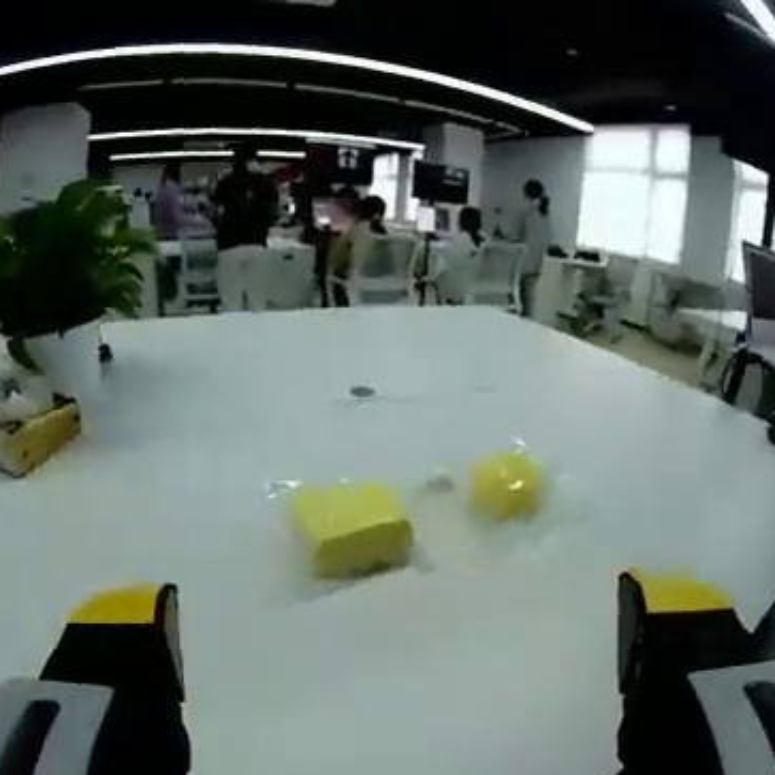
Tell me if the yellow silicone block at x=353, y=524 would slide into a 18 centimeters opening without touching the sides. Return a boolean.

True

Depth check: which is nearer the camera, the potted plant or the yellow silicone block at x=353, y=524?

yellow silicone block

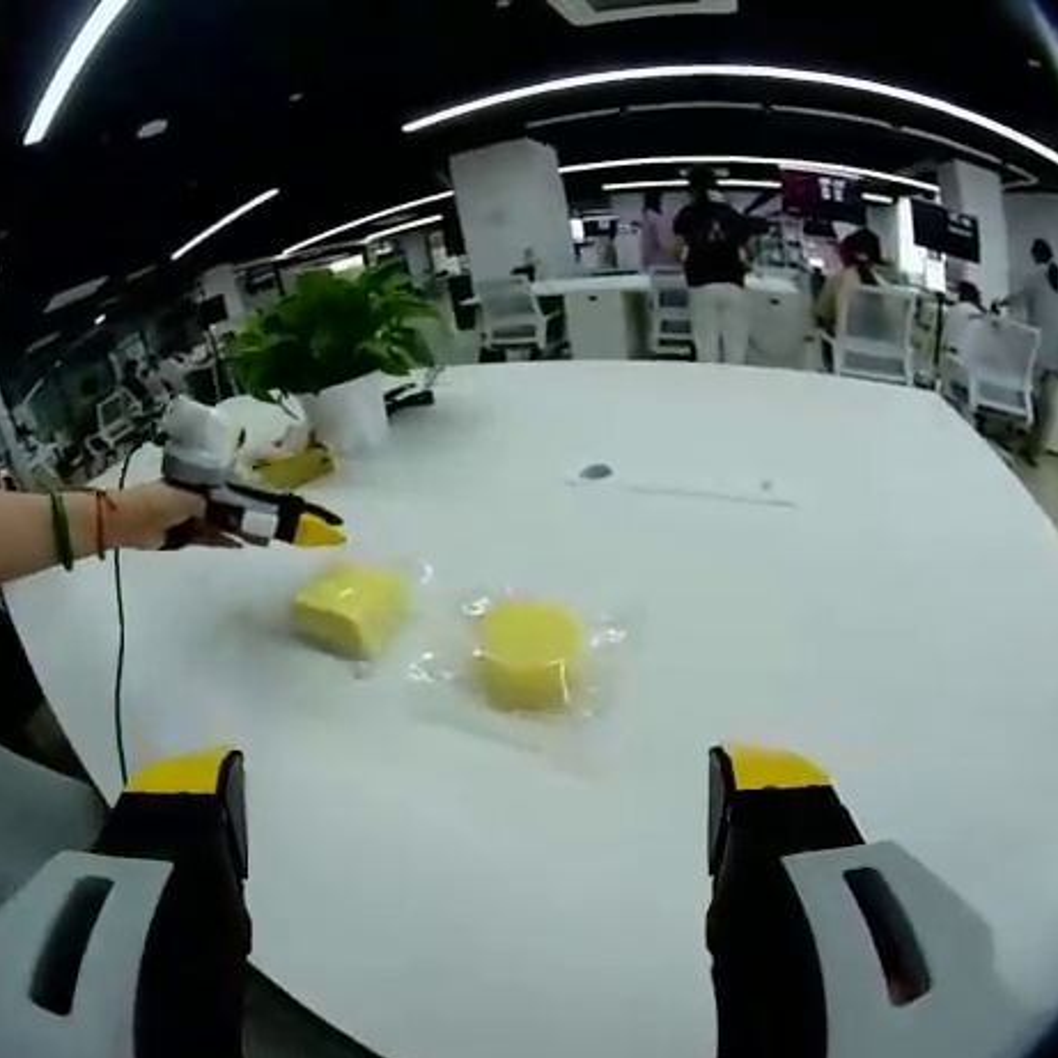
Tell me if the small yellow box at x=352, y=609 would slide into a 6 centimeters opening without touching the sides. Return a boolean.

False

Depth check: which is nearer the camera, the potted plant or the small yellow box at x=352, y=609?

small yellow box

